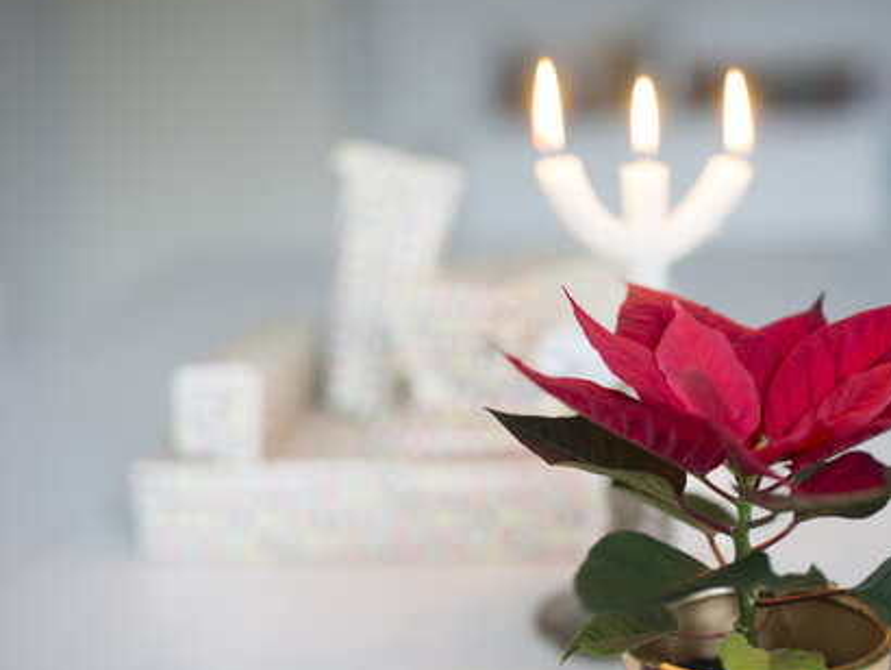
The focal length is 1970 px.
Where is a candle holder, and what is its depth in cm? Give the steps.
Location: (629, 246)
Endpoints: (563, 647), (650, 81)
Span in pixels = sqrt((650 - 563)^2 + (647 - 81)^2) = 573 px
True span: about 27.5 cm
Depth = focal length * true span / span in pixels = 1970 * 27.5 / 573 = 94.5 cm
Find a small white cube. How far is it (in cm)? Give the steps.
Location: (218, 412)
Endpoints: (209, 364), (227, 460)
Span in pixels = sqrt((227 - 209)^2 + (460 - 364)^2) = 98 px
True span: about 5.1 cm
Depth = focal length * true span / span in pixels = 1970 * 5.1 / 98 = 102.5 cm
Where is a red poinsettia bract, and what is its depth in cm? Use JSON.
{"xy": [772, 386], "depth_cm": 66.2}
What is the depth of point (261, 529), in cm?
100.7
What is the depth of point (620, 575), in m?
0.623
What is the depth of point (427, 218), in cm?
118.9
